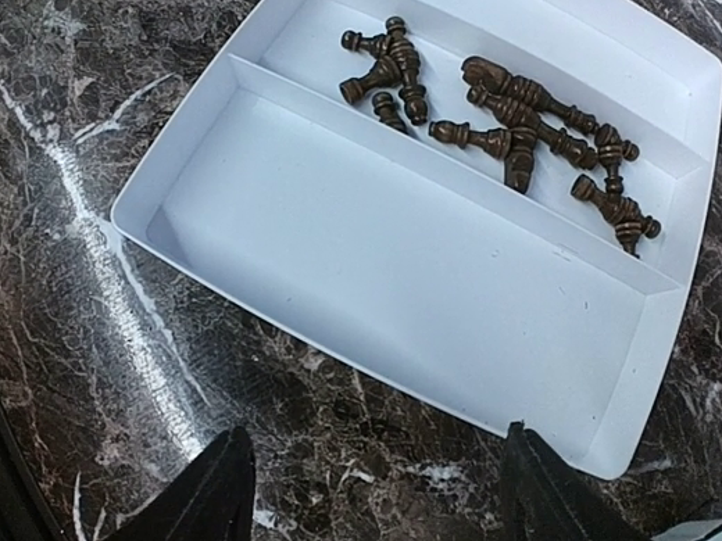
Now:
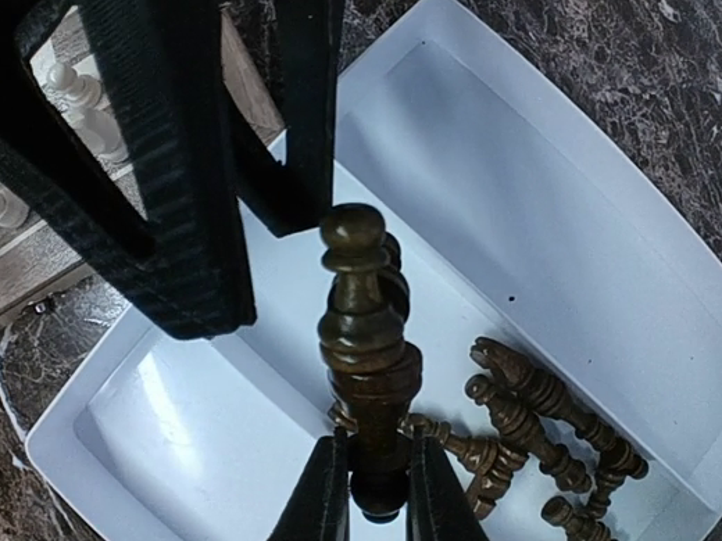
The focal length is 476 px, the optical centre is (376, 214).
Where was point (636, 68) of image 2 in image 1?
out of view
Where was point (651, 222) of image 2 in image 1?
[642, 52]
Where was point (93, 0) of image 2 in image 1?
moved
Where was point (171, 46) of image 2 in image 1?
moved
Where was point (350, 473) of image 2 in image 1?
on the gripper
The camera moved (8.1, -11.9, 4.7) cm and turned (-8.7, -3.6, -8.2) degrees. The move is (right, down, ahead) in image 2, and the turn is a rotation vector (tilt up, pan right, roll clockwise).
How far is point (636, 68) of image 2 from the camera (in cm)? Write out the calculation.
Match in image 1: out of view, so can't triangulate
Depth ≈ 21.6 cm
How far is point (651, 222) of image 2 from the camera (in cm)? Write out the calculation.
Match in image 1: (642, 52)
Lens distortion: too large to triangulate
Depth ≈ 18.8 cm
